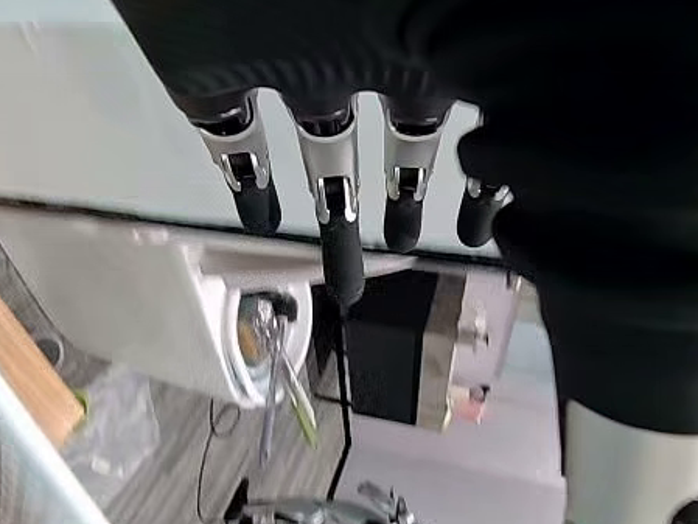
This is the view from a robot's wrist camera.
Is point (x=443, y=78) nearer to the camera than point (x=579, y=482), or the other way round? Tell me briefly.
It's point (x=443, y=78).
Is point (x=257, y=184) nearer to the camera than point (x=139, y=14), or the other way round? Tell me briefly.
It's point (x=139, y=14).
Is point (x=317, y=156) nearer to the camera than point (x=628, y=476), or the other way round? Tell me briefly.
It's point (x=628, y=476).
